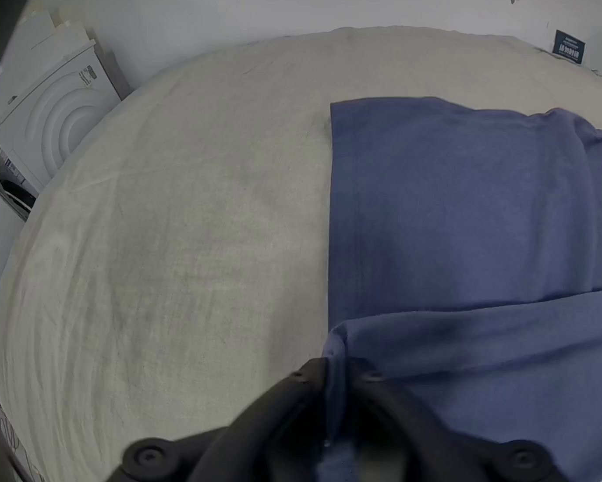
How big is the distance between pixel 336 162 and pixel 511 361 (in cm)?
18.1

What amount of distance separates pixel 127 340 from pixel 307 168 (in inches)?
7.74

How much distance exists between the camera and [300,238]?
162 mm

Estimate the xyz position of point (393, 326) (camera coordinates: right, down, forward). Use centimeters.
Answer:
(4.6, 4.3, 11.4)

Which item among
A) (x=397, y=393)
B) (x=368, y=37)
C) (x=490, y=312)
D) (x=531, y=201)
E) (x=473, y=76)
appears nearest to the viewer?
(x=397, y=393)

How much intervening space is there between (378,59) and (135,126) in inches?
18.44

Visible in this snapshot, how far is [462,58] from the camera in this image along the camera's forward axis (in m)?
0.305

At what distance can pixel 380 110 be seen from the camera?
20.6cm

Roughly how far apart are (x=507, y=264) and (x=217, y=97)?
0.427m

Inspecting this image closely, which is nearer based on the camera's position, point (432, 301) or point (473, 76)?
point (432, 301)

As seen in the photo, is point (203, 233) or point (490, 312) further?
point (203, 233)

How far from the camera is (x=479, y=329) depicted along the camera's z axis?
10.2 centimetres

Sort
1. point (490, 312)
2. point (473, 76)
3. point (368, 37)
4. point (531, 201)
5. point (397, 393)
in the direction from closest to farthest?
point (397, 393) → point (490, 312) → point (531, 201) → point (473, 76) → point (368, 37)

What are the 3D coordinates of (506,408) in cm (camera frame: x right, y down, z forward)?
(10.2, 8.7, 7.7)

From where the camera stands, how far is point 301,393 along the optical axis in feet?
0.247

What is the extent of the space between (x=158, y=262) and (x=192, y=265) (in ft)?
0.126

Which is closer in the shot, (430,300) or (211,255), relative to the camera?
(430,300)

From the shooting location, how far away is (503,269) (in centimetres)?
11.3

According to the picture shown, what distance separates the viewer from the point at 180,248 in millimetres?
184

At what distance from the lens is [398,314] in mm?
118

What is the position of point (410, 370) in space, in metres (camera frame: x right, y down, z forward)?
(0.053, 0.065, 0.105)

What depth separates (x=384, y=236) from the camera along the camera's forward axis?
14.4cm
